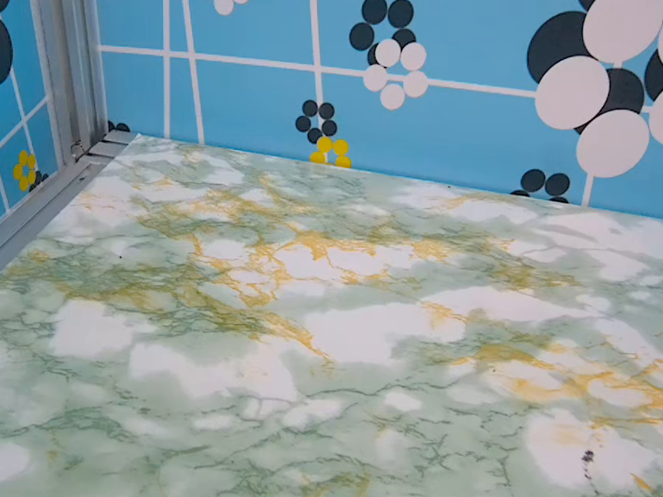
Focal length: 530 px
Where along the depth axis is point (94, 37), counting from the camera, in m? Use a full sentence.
The camera sees point (94, 37) at a depth of 0.447 meters.

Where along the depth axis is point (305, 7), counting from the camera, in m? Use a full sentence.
The camera sees point (305, 7) at a depth of 0.434 meters.

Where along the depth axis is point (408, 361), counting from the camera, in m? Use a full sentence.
The camera sees point (408, 361) at a depth of 0.284 meters.

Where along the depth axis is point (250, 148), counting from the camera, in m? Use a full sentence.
The camera sees point (250, 148) at a depth of 0.495 meters.

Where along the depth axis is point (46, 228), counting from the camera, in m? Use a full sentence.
The camera sees point (46, 228) at a depth of 0.335 meters.

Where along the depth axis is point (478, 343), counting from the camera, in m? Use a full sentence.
The camera sees point (478, 343) at a depth of 0.305 meters.

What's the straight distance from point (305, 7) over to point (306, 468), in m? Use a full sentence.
Point (306, 468) lies at a distance from point (305, 7) of about 0.341 meters.

